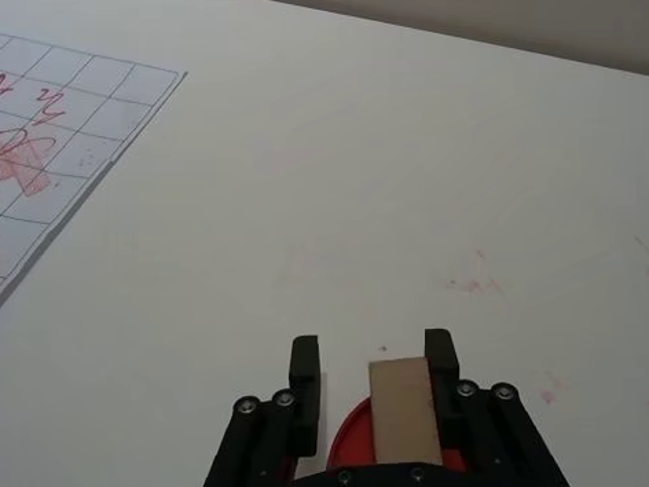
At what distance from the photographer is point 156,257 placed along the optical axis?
231 mm

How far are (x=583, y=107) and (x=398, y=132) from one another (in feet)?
0.36

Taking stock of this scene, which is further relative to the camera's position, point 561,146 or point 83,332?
point 561,146

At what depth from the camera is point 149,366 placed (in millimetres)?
204

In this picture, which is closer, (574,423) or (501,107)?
(574,423)

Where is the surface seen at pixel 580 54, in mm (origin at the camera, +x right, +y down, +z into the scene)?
(165, -122, 330)

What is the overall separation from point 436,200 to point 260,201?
8.2 centimetres

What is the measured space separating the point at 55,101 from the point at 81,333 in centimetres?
13.5

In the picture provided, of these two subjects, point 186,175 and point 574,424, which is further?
point 186,175

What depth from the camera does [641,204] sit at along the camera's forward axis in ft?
0.83

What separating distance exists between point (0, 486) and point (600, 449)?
20.0 centimetres

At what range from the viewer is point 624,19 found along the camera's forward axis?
0.31 metres

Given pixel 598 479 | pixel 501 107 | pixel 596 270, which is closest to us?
pixel 598 479

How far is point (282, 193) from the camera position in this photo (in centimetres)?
25.2

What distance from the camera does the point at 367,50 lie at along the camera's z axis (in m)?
0.31

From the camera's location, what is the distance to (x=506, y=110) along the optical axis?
11.37 inches

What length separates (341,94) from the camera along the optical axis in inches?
11.46

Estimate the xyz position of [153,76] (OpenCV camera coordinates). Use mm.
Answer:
(-92, -91, 294)

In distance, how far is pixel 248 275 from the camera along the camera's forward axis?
227 millimetres

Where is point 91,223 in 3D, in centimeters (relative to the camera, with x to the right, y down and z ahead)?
(-10.0, -0.9, 24.0)

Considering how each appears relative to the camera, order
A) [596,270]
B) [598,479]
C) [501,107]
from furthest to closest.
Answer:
[501,107] → [596,270] → [598,479]

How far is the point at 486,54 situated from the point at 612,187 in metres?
0.11

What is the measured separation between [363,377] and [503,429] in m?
0.07
